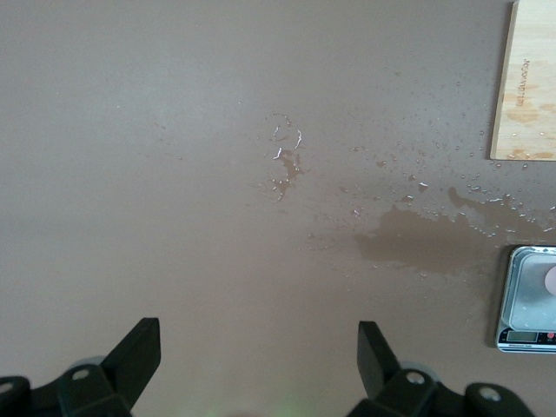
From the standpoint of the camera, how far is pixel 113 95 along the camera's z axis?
549 mm

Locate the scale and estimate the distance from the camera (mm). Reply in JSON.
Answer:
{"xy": [528, 300], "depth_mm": 571}

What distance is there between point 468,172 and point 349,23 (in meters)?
0.313

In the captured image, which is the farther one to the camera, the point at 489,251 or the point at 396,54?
the point at 489,251

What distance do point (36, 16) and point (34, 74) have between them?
0.087 meters

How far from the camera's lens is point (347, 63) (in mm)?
536

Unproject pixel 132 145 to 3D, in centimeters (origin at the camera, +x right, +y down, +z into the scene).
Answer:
(-25.0, -11.3, 56.6)

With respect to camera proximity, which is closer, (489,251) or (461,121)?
(461,121)

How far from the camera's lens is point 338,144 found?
1.843ft

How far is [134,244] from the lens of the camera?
602 mm

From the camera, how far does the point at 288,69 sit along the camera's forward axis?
21.20 inches

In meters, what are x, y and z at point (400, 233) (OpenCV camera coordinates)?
(0.211, 0.037, 0.591)

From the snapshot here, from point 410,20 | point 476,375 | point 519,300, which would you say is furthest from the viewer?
point 476,375

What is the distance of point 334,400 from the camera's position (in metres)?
0.663

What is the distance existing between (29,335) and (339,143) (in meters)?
0.684

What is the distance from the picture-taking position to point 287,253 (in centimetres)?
60.2

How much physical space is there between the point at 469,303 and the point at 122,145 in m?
0.680

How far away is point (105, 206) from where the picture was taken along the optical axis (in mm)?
588
